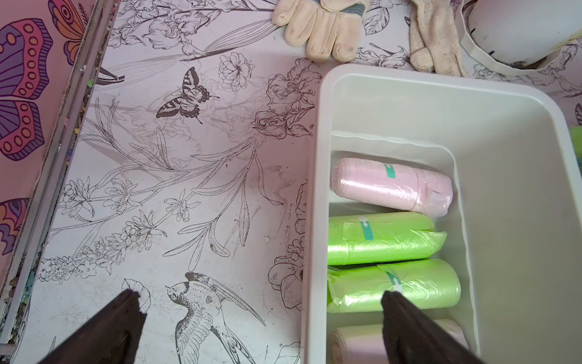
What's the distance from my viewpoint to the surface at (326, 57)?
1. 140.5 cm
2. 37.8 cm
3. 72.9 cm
2.
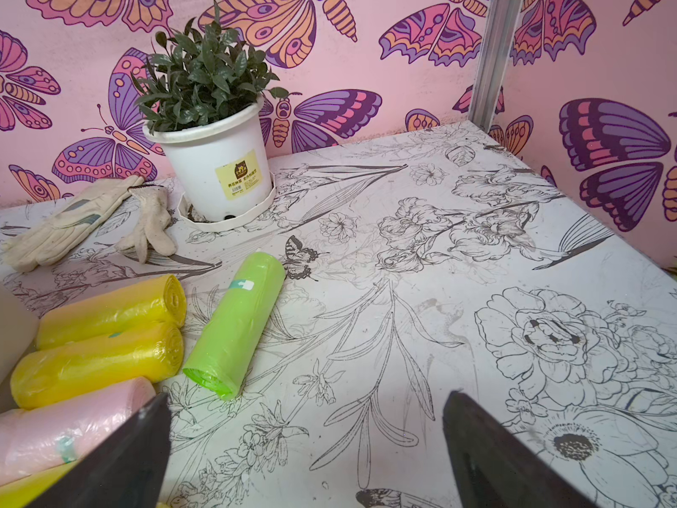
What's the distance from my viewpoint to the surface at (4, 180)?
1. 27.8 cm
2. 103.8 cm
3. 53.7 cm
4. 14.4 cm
3.
